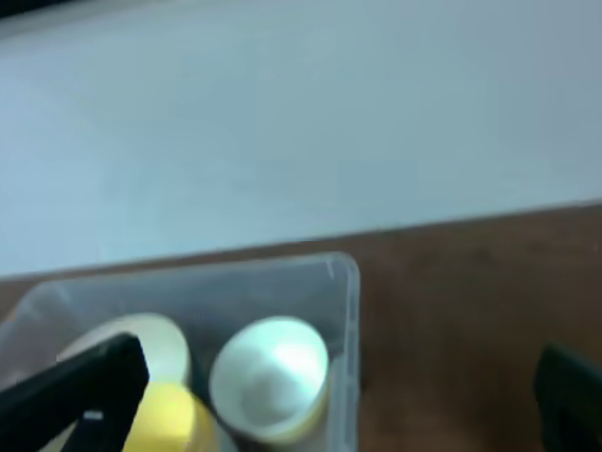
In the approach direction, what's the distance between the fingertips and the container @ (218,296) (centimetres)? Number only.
30
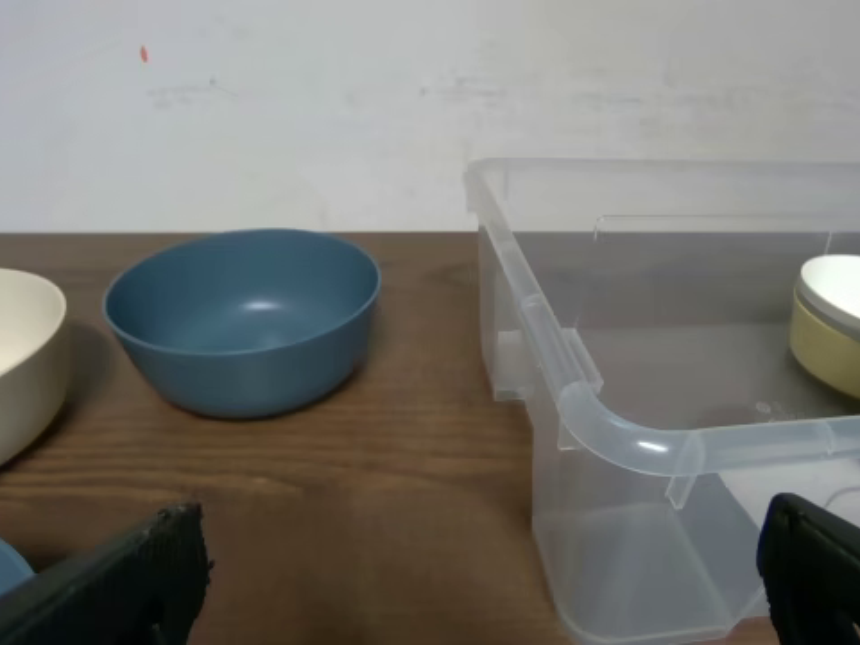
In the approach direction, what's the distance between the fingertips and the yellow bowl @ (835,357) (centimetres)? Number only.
26
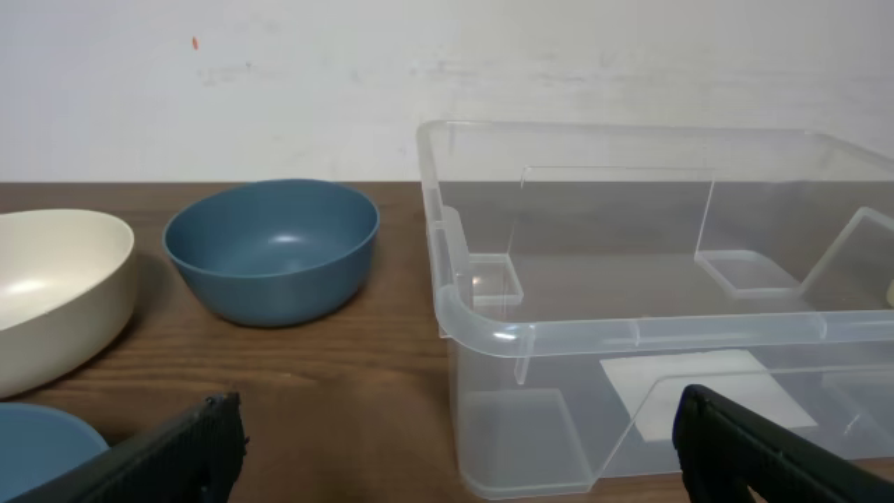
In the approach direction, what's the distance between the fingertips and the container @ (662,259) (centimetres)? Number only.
34
